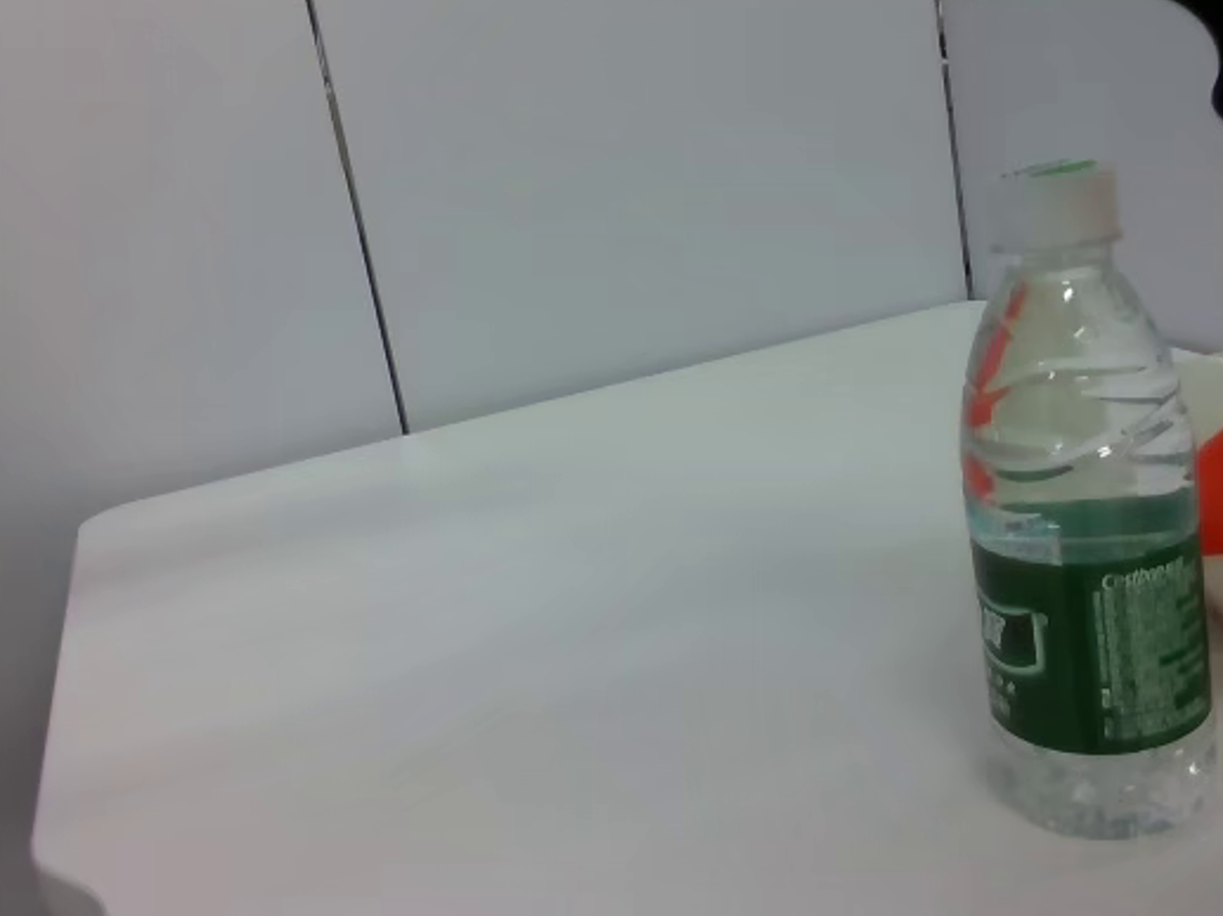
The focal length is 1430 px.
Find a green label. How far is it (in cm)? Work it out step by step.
Location: (1096, 661)
Opposite edges: (985, 651), (1207, 639)
Size in the image = √((1207 − 985)² + (651 − 639)²) = 222 px
Actual size ≈ 5.8 cm
Distance from the camera = focal length × actual size / size in the image = 1430 × 5.8 / 222 = 37.4 cm
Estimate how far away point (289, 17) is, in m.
0.834
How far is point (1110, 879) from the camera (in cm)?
37.4
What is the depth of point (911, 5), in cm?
95.4
